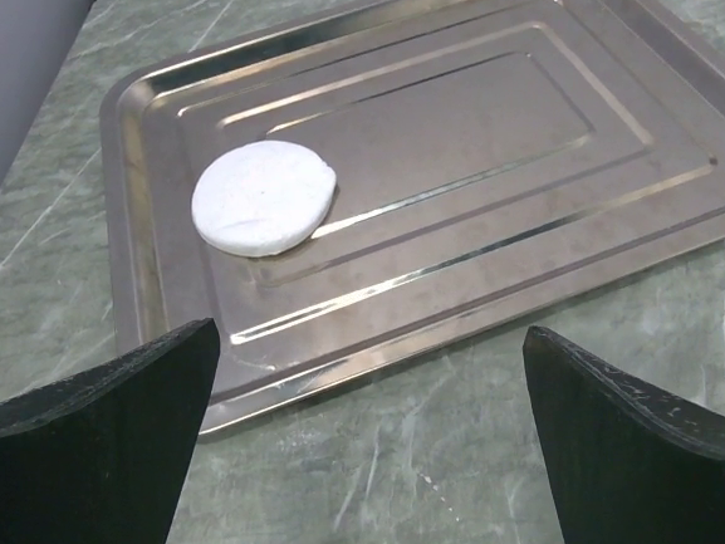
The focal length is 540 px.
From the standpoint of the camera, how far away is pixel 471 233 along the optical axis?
265 mm

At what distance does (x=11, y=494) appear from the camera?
73 millimetres

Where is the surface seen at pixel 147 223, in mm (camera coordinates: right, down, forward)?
(-116, -27, 300)

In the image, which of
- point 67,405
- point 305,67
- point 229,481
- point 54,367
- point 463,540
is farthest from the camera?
point 305,67

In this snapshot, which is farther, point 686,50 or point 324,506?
point 686,50

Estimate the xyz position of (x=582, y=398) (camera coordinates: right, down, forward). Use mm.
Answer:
(43, 25, 103)

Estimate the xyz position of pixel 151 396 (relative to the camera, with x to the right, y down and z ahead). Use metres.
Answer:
(-0.043, 0.026, 0.113)

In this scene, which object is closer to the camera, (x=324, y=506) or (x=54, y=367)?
(x=324, y=506)

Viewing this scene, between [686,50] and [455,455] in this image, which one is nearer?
[455,455]

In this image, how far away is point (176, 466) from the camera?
0.127 m

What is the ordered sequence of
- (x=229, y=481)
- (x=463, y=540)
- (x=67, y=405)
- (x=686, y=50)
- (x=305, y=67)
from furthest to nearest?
1. (x=305, y=67)
2. (x=686, y=50)
3. (x=229, y=481)
4. (x=463, y=540)
5. (x=67, y=405)

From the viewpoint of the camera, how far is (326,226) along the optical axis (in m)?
0.281

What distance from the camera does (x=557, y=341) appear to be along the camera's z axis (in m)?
0.123

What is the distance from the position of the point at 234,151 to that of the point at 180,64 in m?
0.098

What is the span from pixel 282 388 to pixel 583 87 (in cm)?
24.0

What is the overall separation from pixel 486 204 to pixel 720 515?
225 millimetres

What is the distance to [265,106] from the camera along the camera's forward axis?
34.0 centimetres

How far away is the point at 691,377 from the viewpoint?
0.697 feet

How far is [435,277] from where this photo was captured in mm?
256

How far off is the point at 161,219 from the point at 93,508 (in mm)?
230

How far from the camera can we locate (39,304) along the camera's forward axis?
0.926ft

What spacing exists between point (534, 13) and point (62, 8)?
382mm

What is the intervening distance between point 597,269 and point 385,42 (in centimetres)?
21.3
